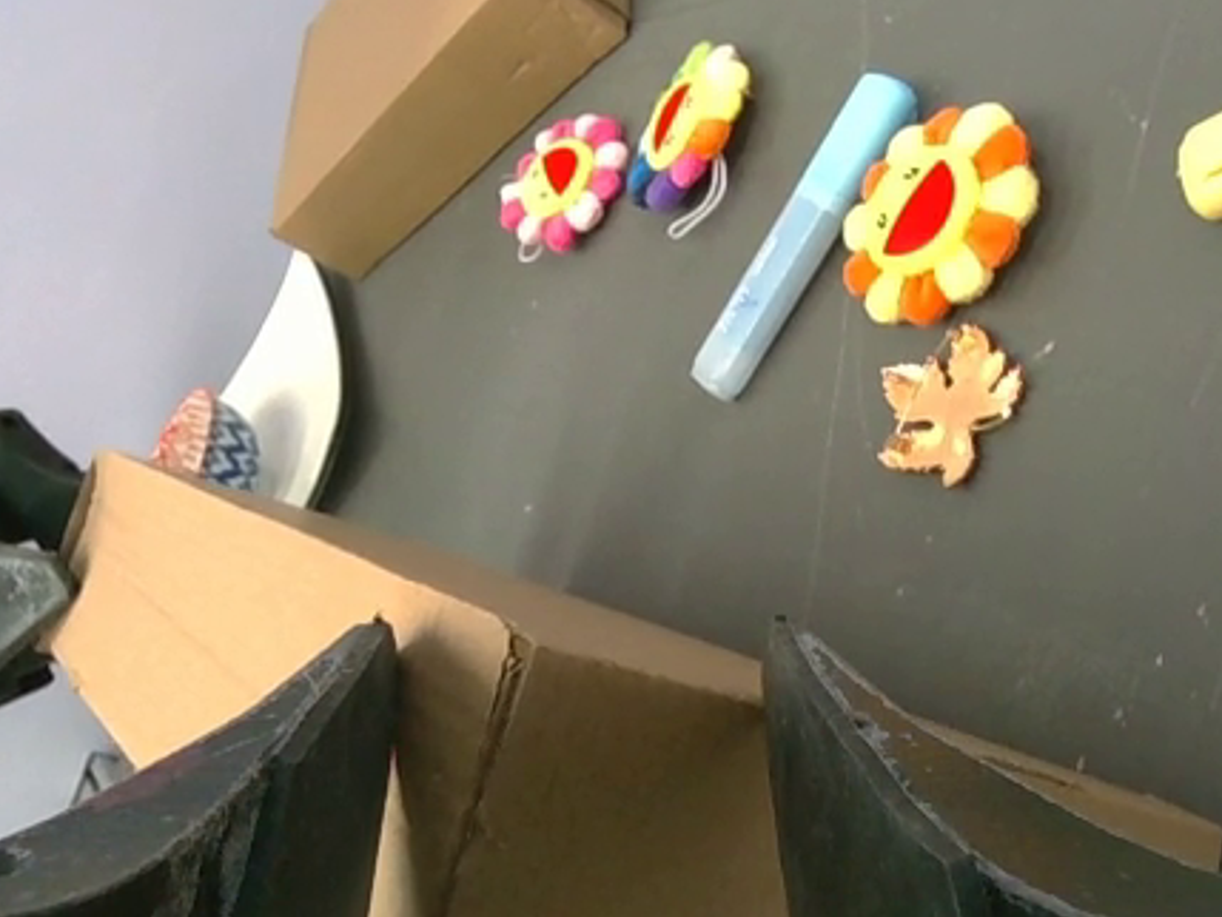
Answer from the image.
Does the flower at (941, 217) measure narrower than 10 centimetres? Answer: yes
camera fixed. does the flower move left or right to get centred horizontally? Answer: left
